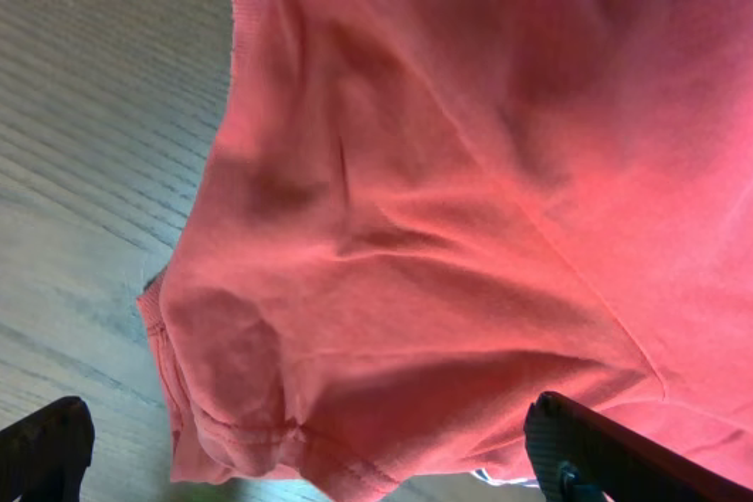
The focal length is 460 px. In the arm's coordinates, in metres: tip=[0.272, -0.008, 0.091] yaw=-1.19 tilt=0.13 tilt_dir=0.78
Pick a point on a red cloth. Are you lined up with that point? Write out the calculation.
Red cloth: pixel (468, 246)
Going straight down, the gripper lands at: (319, 265)
Gap right in the image ≈ 0.056 m
Gap up in the image ≈ 0.010 m
Image right, in the arm's axes = (cos(yaw), sin(yaw)) = (cos(-1.19), sin(-1.19)) = (0.372, -0.928)
Image up, in the arm's axes = (-sin(yaw), cos(yaw)) = (0.928, 0.372)
Move = gap right × image right + gap up × image up = 0.056 × (0.372, -0.928) + 0.010 × (0.928, 0.372) = (0.030, -0.048) m
Target = tip + move = (0.272, -0.008) + (0.030, -0.048) = (0.302, -0.056) m
Distance to move = √(0.030² + (-0.048)²) = 0.057 m
Lined up (within 0.02 m)? 0.057 ≥ 0.02, so no
